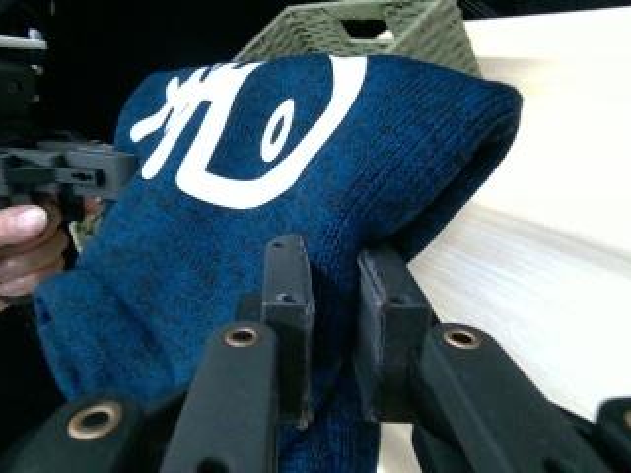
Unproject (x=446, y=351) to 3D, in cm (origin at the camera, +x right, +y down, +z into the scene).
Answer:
(2.0, 1.8, 6.7)

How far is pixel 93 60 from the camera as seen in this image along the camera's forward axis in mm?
911

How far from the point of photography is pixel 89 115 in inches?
37.28

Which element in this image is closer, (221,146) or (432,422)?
(432,422)

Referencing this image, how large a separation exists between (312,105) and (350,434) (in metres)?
0.093

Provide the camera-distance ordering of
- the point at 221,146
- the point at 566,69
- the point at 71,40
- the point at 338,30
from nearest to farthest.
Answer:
1. the point at 221,146
2. the point at 566,69
3. the point at 338,30
4. the point at 71,40

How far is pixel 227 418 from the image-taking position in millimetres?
51

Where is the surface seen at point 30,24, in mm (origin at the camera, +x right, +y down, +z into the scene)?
(-580, -432, 824)

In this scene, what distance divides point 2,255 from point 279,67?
8.15 inches

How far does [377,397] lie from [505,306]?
0.242 metres

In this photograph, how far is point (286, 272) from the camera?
83 mm

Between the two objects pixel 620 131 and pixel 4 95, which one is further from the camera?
pixel 620 131

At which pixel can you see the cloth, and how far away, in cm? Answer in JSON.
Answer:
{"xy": [290, 198], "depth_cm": 11.9}

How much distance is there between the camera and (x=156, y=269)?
0.164 meters

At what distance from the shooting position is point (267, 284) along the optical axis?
0.079 metres

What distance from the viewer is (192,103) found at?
0.191 metres

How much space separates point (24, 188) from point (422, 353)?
224 millimetres

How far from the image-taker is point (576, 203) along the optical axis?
1.026 ft
